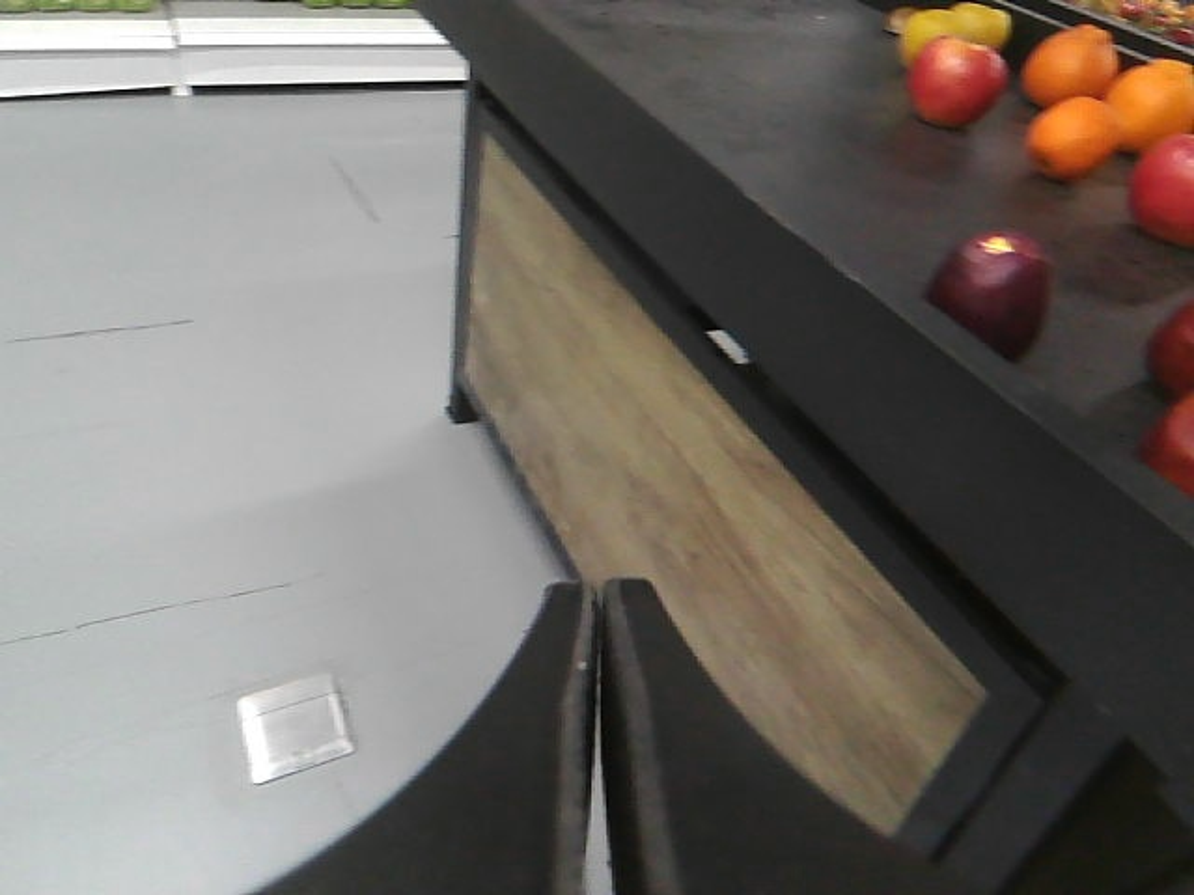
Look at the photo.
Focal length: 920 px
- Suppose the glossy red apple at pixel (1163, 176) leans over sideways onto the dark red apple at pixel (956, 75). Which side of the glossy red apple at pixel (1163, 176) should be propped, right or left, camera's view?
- Left.
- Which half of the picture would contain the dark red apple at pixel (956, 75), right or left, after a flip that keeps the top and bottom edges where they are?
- Left.
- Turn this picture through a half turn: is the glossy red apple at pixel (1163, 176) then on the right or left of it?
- Left.
